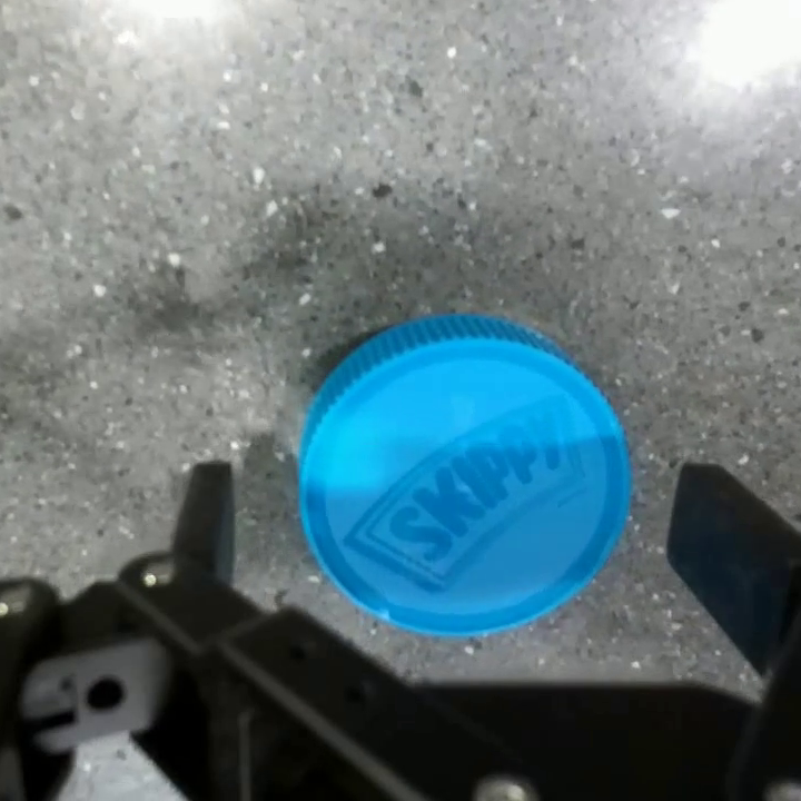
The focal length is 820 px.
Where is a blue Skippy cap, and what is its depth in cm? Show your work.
Location: (465, 468)
Edge pixels: (299, 475), (630, 475)
Size in pixels = 630 - 299 = 331 px
Physical size ~ 6.8 cm
Distance = focal length * physical size / size in pixels = 820 * 6.8 / 331 = 16.8 cm
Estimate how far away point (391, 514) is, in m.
0.172
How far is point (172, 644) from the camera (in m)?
0.102
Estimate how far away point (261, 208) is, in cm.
17.5
